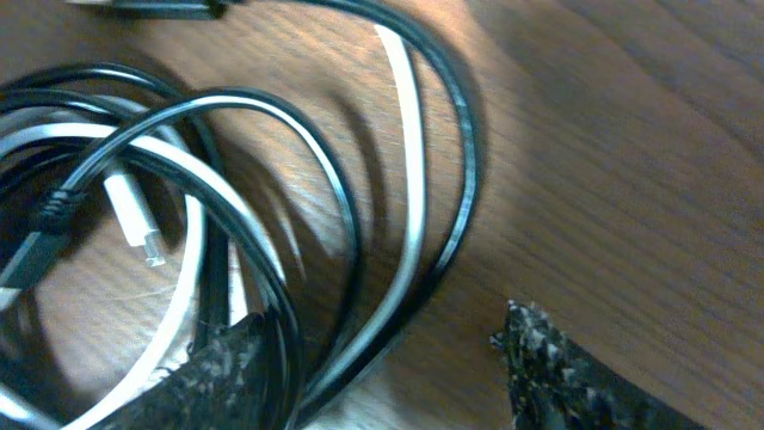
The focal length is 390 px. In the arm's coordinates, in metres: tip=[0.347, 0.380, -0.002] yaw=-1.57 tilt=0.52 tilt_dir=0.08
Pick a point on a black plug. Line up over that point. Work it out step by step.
Black plug: pixel (36, 244)
Going straight down, the gripper lands at: (378, 351)
Error right in the image ≈ -0.085 m
Error up in the image ≈ 0.027 m
Image right, in the arm's axes = (cos(yaw), sin(yaw)) = (cos(-1.57), sin(-1.57)) = (0.001, -1.000)
Image up, in the arm's axes = (-sin(yaw), cos(yaw)) = (1.000, 0.001)
Move = error right × image right + error up × image up = -0.085 × (0.001, -1.000) + 0.027 × (1.000, 0.001) = (0.027, 0.085) m
Goal = tip + move = (0.347, 0.380) + (0.027, 0.085) = (0.374, 0.465) m
Length of the move = √(0.027² + 0.085²) = 0.089 m
Lined up to begin with (within 0.02 m)? 0.089 ≥ 0.02, so no
